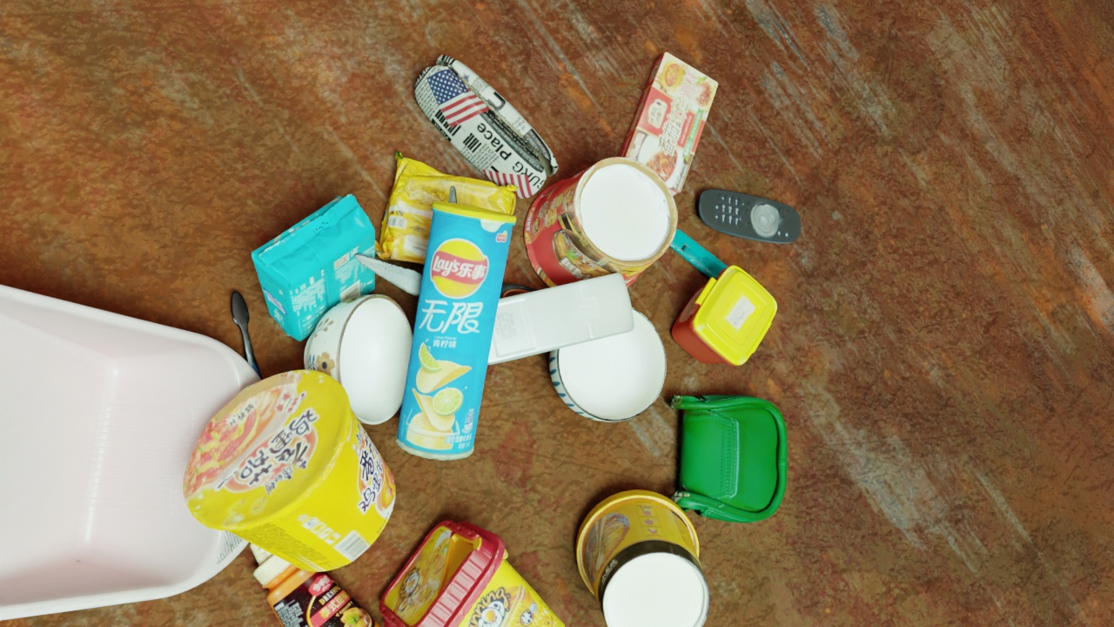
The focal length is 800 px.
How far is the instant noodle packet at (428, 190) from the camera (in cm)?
77.8
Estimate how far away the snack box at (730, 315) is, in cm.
84.6
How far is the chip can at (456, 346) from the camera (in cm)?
68.1
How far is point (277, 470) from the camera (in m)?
0.575
